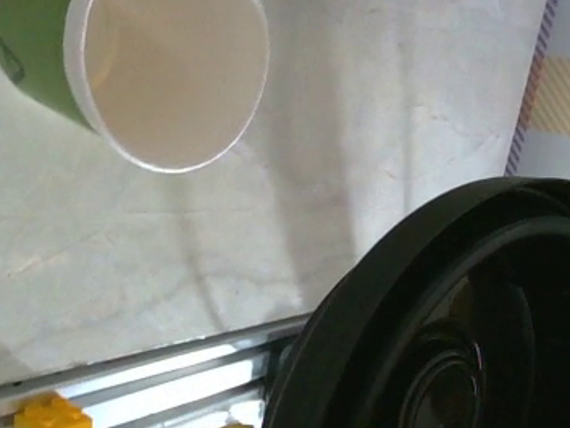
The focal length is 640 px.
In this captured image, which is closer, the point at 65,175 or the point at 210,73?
the point at 210,73

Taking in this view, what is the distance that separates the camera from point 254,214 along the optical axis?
0.45 m

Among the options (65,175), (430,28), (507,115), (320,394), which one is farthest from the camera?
(507,115)

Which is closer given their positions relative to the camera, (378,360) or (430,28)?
(378,360)

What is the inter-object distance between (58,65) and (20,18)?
48mm

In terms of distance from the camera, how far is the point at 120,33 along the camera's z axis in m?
0.32

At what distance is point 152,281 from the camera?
39.8cm

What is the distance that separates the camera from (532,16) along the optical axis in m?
0.68

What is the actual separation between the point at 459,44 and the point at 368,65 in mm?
137

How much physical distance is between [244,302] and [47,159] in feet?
0.63

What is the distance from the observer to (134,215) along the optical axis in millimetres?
375

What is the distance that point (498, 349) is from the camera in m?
0.12

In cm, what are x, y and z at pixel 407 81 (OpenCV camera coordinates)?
(10.4, -11.3, 53.9)

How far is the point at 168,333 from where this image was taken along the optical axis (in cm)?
42.0

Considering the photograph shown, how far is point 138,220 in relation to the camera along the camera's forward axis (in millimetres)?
377

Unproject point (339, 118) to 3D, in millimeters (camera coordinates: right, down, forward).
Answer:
(42, -73, 489)

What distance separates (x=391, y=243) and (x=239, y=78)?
204 mm

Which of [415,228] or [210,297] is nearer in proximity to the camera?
[415,228]

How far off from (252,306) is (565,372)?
365 mm

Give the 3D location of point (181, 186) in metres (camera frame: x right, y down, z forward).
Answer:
(-0.064, -0.017, 0.394)

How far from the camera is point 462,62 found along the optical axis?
0.60 m

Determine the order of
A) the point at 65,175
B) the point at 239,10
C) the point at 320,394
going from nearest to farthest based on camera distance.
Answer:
1. the point at 320,394
2. the point at 239,10
3. the point at 65,175
